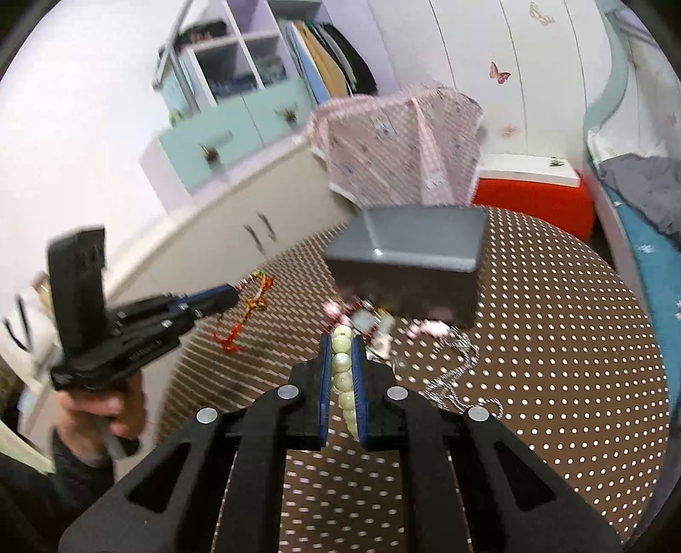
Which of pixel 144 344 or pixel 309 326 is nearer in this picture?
pixel 144 344

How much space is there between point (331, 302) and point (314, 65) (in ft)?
3.965

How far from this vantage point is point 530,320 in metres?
0.191

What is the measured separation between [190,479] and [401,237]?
0.991 ft

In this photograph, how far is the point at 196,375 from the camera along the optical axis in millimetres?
277

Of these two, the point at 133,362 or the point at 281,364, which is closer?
the point at 133,362

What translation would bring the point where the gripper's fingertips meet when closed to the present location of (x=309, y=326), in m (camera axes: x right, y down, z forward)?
(-0.034, 0.017, 0.156)

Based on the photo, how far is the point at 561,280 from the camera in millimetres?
203

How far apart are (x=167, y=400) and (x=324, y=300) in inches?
9.73

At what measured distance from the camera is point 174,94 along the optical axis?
2.429ft

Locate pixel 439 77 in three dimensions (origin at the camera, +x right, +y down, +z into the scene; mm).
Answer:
(572, -1138, 1095)

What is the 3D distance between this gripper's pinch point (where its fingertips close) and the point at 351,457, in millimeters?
105

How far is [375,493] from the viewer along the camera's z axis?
0.446 ft

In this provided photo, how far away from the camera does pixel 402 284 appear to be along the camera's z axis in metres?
0.221

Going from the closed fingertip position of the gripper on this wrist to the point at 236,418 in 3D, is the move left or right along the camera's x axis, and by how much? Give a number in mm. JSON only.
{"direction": "left", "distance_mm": 32}

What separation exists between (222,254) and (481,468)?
85.2 centimetres

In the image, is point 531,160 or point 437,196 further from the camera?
point 531,160

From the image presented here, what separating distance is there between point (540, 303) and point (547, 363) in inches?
2.54

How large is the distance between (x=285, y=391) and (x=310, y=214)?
1.034 m

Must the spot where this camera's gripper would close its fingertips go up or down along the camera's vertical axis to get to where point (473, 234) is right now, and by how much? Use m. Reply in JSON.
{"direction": "up", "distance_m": 0.082}

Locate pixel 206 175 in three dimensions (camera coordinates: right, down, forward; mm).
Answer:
(-458, -351, 780)

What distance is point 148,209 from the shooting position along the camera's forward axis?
3.068ft

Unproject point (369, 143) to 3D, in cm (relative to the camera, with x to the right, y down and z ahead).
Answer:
(11.6, -52.3, 92.7)

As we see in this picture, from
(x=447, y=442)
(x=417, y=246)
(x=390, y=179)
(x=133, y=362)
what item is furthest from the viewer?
(x=390, y=179)

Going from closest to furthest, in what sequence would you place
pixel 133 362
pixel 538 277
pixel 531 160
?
pixel 133 362 → pixel 538 277 → pixel 531 160

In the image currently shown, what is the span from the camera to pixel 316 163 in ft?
3.379

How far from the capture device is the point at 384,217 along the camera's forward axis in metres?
0.300
